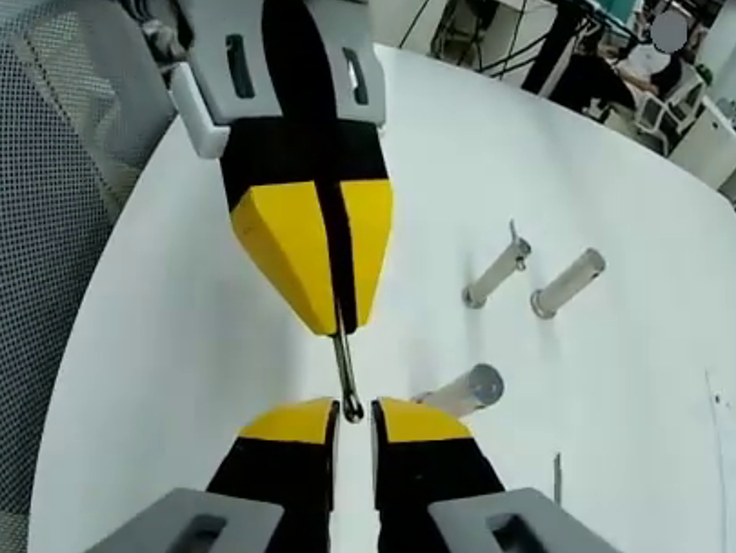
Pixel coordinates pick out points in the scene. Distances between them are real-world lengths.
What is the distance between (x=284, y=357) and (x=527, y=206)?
0.27m

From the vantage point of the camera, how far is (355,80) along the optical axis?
0.13 m

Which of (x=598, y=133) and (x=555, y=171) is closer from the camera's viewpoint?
(x=555, y=171)

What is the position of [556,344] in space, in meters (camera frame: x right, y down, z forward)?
(0.143, 0.055, 0.265)

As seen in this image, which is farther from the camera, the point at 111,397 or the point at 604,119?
the point at 604,119

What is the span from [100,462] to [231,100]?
0.598 feet

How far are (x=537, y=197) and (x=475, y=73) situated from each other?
0.25m

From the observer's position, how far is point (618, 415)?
24.5 centimetres

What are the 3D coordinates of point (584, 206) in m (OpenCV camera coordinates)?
(0.245, -0.071, 0.380)

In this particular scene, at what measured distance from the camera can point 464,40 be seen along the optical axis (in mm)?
2134

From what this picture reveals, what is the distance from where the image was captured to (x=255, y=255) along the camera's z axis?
10.8cm

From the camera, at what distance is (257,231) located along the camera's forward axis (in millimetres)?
102

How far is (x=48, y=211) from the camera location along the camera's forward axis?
18.5cm

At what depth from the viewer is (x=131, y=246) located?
0.21 metres

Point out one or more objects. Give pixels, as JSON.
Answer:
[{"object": "thin cotter pin", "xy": [348, 364]}]

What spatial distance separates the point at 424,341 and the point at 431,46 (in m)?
2.03

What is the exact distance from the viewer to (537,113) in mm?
477

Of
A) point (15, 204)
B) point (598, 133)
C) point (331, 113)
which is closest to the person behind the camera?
point (331, 113)
